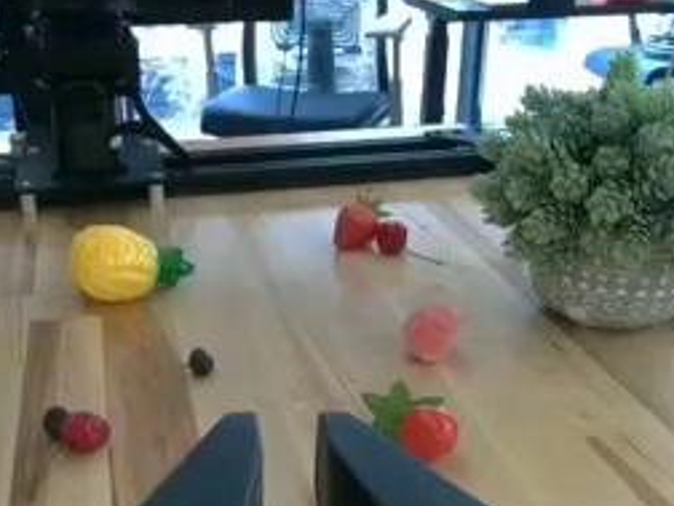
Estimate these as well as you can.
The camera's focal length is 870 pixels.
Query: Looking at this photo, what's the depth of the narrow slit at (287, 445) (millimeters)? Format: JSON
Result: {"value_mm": 408}
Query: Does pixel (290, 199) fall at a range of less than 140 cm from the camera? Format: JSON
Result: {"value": true}
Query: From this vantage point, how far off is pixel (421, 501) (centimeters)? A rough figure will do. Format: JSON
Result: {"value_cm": 8}
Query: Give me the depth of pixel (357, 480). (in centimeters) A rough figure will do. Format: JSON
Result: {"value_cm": 8}
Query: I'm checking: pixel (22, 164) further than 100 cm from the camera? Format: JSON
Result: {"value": false}
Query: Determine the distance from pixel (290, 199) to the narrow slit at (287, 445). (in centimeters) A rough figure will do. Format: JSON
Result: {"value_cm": 38}
